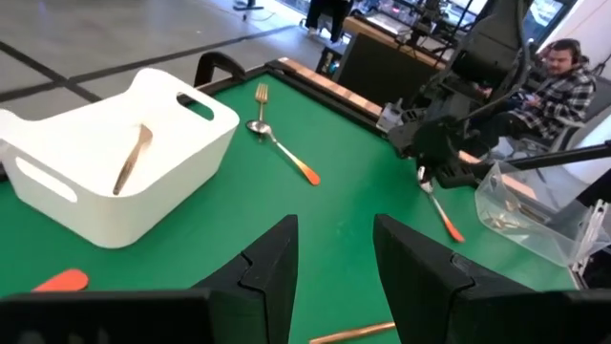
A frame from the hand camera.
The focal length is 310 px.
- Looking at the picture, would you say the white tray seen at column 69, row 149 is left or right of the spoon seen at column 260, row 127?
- Left.
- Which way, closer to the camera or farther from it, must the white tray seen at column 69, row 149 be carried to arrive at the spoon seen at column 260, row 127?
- Farther.
